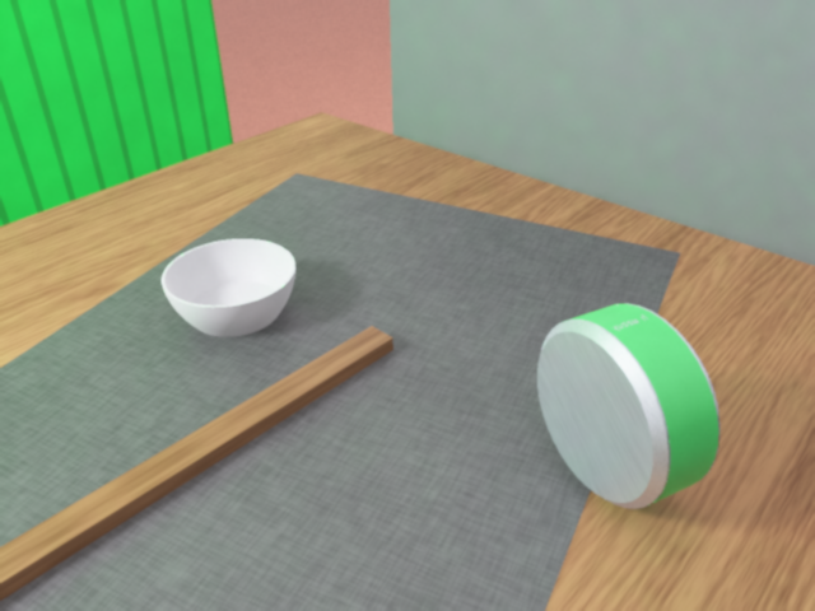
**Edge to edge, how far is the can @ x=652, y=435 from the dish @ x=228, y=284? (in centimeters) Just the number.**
16.3

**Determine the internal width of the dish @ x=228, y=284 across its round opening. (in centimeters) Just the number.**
7.7

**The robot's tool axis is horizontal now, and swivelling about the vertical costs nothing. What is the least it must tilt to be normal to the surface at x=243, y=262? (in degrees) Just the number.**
23

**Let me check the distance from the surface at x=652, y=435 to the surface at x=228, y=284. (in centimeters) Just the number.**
30.0

